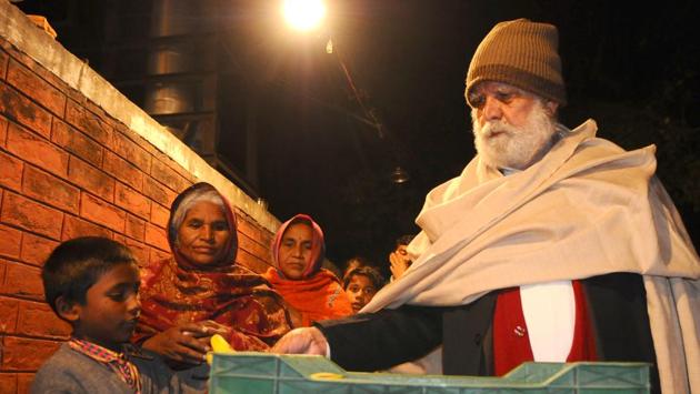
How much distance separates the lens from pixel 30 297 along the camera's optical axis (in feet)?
11.1

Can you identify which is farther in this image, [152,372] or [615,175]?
[152,372]

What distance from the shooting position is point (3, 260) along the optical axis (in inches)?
125

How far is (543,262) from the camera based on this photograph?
228 cm

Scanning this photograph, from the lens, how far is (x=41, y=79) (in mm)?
3582

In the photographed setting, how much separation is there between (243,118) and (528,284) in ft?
33.0

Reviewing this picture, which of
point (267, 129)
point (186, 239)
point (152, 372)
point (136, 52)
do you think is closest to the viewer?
point (152, 372)

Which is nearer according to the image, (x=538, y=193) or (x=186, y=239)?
(x=538, y=193)

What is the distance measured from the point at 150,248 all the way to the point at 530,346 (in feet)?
10.8

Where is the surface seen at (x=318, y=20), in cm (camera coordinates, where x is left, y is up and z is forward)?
(34, 191, 737)

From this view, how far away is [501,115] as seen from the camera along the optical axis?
271 centimetres

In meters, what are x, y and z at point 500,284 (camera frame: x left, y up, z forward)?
(-0.50, -0.29, 2.29)

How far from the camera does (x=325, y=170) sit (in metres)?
18.7

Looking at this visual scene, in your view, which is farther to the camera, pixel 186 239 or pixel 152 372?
pixel 186 239

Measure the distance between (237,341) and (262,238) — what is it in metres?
4.70

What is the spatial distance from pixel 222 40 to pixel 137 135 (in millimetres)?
5072

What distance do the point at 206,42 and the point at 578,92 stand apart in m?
6.73

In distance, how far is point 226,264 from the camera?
4.09m

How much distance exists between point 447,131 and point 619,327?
12.4 meters

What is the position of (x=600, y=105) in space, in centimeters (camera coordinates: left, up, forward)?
(-428, 156, 1168)

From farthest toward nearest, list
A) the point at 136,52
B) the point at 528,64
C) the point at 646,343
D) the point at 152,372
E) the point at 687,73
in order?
the point at 687,73, the point at 136,52, the point at 152,372, the point at 528,64, the point at 646,343

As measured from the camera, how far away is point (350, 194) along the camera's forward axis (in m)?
16.8

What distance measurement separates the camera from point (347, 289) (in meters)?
6.91
